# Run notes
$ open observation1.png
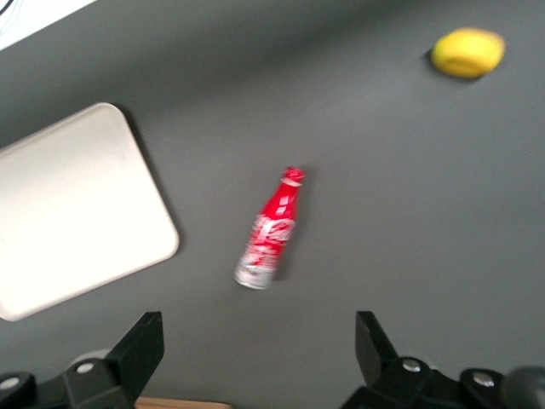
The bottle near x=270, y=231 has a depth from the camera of 46.1 cm.
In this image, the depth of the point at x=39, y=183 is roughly 54.8 cm.
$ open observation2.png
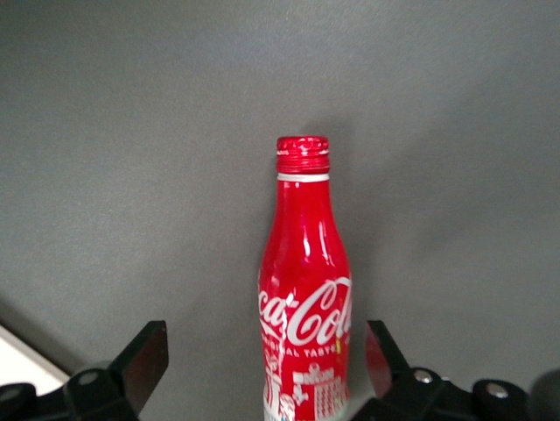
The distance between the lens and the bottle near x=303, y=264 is 15.3 cm.
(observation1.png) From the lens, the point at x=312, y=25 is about 47.6 cm away.
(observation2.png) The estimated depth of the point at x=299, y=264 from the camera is 15.3 cm.
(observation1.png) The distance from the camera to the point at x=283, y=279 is 52.9 cm.
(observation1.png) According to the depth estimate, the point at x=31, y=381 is 9.4 cm from the camera.
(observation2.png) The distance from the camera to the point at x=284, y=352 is 15.9 cm.
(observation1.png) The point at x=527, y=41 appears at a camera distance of 45.1 cm.
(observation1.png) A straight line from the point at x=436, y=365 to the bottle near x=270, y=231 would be 35.1 cm long.
